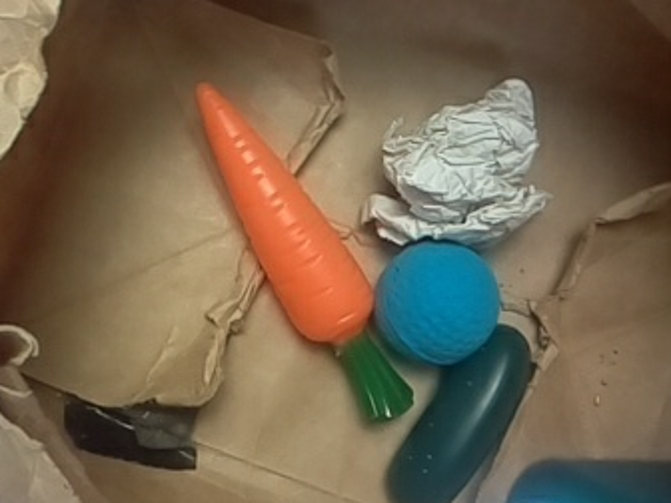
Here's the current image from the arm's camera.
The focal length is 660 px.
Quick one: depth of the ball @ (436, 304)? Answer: 20.7 cm
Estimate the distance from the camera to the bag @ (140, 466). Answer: 21.5 cm
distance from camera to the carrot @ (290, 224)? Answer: 20.8 cm
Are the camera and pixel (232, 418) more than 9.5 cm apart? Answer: yes
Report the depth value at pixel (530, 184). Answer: 23.7 cm
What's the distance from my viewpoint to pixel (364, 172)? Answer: 23.4 cm
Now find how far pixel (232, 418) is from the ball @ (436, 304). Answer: 7.8 cm
